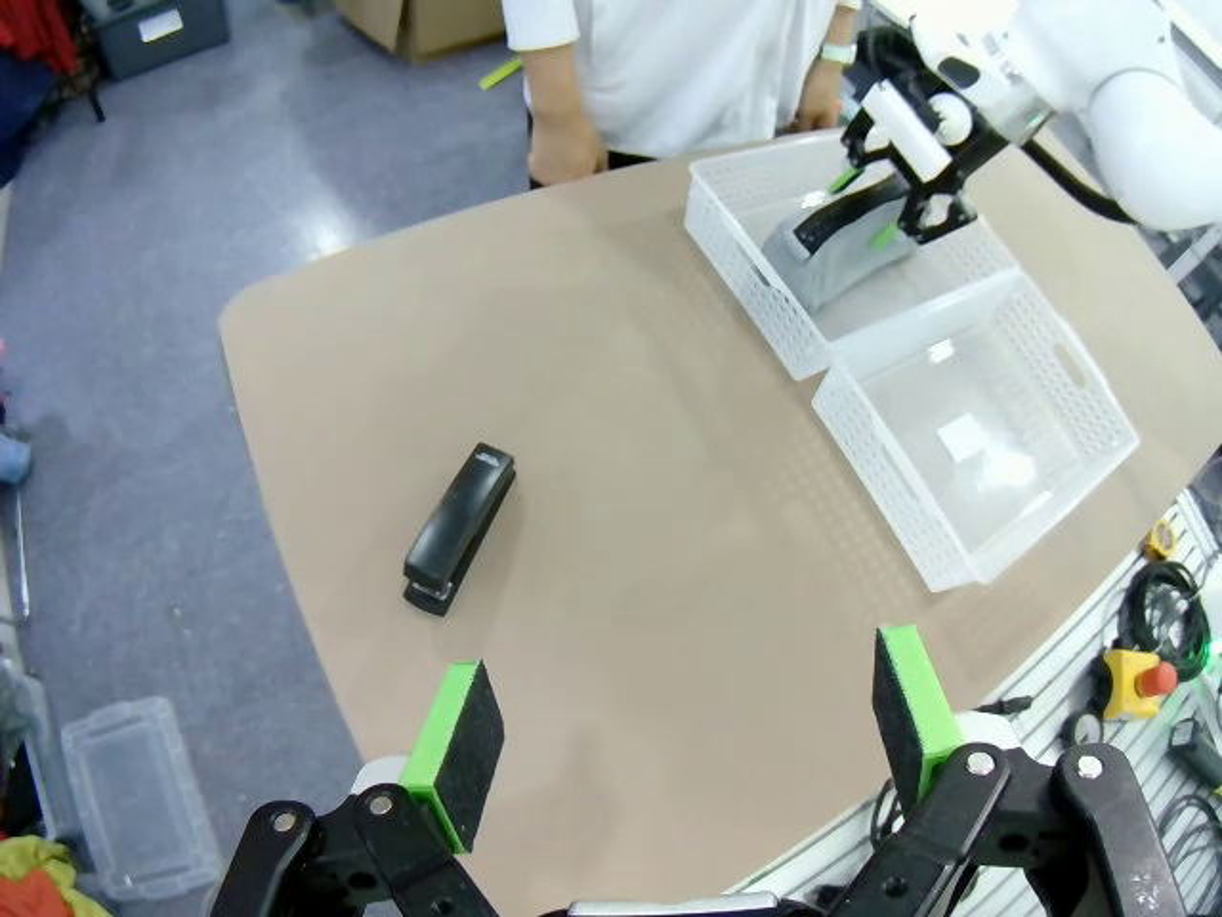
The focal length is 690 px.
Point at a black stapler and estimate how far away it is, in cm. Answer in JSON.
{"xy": [443, 553], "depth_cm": 42.2}
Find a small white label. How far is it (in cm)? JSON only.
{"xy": [172, 27], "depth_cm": 181.8}
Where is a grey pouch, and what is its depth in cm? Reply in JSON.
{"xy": [825, 249], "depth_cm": 57.3}
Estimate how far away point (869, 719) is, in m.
0.477
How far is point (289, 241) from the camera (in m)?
1.670
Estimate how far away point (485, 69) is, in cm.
206.0
